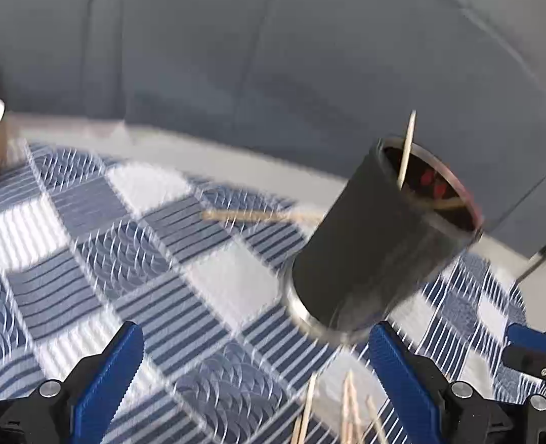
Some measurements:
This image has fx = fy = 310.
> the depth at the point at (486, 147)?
Approx. 39.2 centimeters.
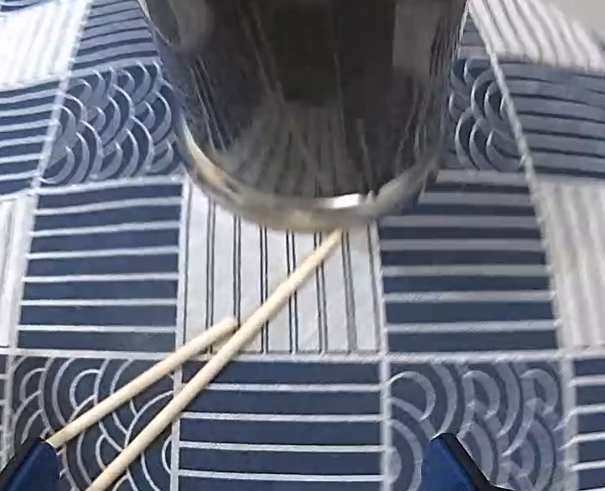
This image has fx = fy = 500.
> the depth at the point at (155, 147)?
Approx. 21.3 centimeters.
